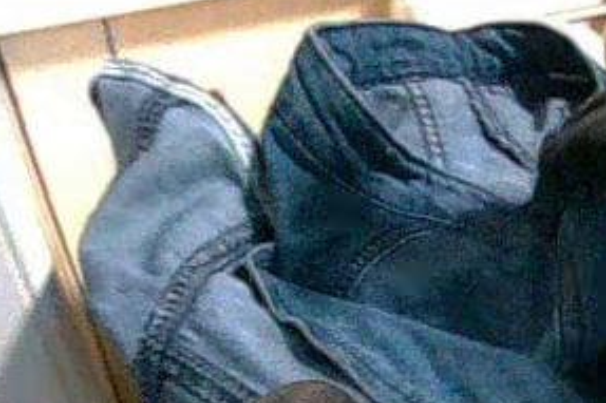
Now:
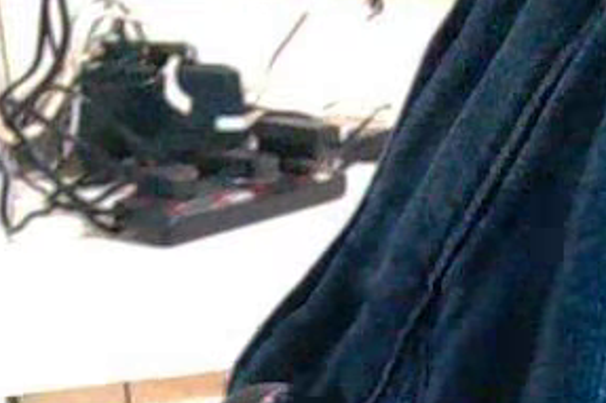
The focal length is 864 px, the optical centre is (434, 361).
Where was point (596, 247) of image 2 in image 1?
moved
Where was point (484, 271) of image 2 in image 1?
moved
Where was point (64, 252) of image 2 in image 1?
out of view
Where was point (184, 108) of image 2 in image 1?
out of view
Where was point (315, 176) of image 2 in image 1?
out of view
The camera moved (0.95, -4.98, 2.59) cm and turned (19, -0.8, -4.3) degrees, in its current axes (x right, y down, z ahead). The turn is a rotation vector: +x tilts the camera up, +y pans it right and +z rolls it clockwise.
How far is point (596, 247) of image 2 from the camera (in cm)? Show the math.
In image 1: it moved, so can't triangulate
Depth by eye ~ 7.9 cm
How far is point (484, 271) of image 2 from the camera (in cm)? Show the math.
In image 1: it moved, so can't triangulate
Depth by eye ~ 9.6 cm
